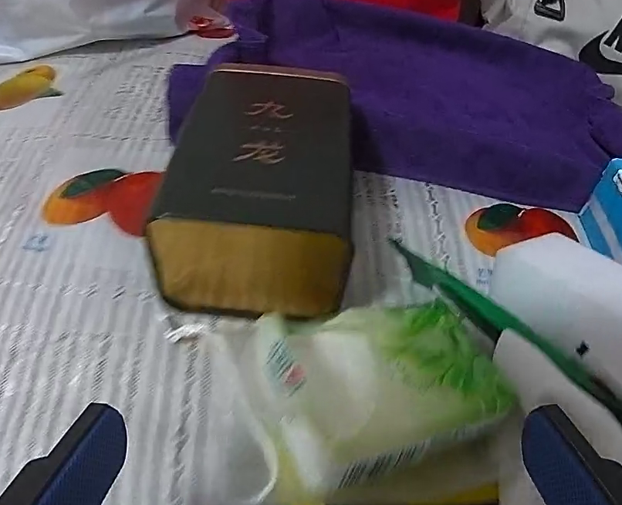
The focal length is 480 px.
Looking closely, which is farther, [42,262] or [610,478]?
[42,262]

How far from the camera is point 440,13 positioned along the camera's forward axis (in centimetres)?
40.9

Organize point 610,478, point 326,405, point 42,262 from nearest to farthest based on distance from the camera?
1. point 610,478
2. point 326,405
3. point 42,262

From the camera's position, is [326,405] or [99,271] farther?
[99,271]

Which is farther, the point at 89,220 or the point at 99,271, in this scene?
the point at 89,220

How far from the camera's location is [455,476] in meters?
0.141

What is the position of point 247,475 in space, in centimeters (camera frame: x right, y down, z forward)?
(-2.5, 8.4, 16.5)

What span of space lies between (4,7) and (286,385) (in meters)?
0.392

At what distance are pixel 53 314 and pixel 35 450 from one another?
0.068 metres

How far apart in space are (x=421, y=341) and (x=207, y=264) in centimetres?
8.8

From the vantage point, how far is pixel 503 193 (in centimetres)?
28.6

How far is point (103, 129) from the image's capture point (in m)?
0.295

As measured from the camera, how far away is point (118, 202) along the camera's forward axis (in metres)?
0.252

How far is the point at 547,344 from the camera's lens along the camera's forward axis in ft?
0.514

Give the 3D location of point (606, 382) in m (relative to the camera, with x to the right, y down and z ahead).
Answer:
(0.107, 0.046, 0.142)

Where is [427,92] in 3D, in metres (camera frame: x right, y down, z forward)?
(0.093, -0.130, 0.360)

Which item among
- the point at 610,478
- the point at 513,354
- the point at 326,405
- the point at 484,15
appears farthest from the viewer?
the point at 484,15

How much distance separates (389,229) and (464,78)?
0.215 m

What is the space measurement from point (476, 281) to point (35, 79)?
0.374 metres

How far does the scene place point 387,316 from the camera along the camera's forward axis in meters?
0.164

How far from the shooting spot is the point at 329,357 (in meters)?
0.142

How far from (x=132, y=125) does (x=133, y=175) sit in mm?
56

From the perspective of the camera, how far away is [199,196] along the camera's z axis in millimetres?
174
